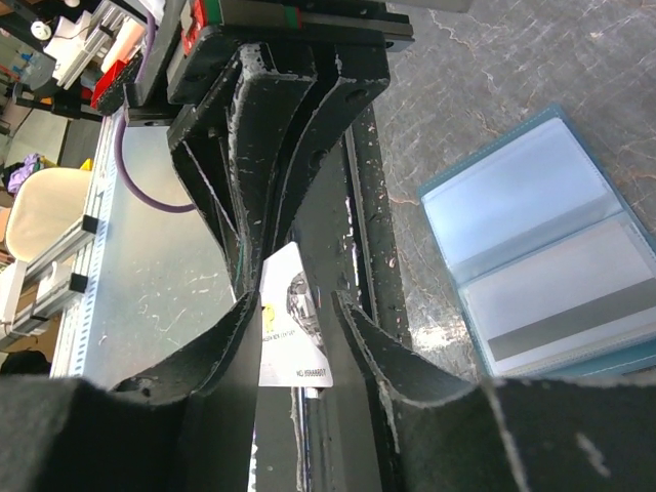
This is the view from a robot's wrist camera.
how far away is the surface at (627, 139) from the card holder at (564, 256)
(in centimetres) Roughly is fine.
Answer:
distance from the card holder at (564, 256) to the surface at (627, 139) is roughly 8 cm
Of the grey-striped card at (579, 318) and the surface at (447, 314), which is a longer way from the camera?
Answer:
In terms of distance to the camera, between the grey-striped card at (579, 318) and the surface at (447, 314) the larger belongs to the surface at (447, 314).
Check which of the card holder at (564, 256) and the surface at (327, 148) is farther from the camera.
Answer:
Out of the card holder at (564, 256) and the surface at (327, 148), the one further from the camera is the card holder at (564, 256).
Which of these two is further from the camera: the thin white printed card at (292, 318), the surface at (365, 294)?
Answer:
In terms of distance to the camera, between the thin white printed card at (292, 318) and the surface at (365, 294) the larger belongs to the surface at (365, 294).
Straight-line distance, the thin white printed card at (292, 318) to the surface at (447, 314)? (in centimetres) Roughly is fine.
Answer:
Going straight from the thin white printed card at (292, 318) to the surface at (447, 314) covers 15 cm.
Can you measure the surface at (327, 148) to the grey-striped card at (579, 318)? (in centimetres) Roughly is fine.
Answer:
A string stretched from the surface at (327, 148) to the grey-striped card at (579, 318) would measure 16 cm.
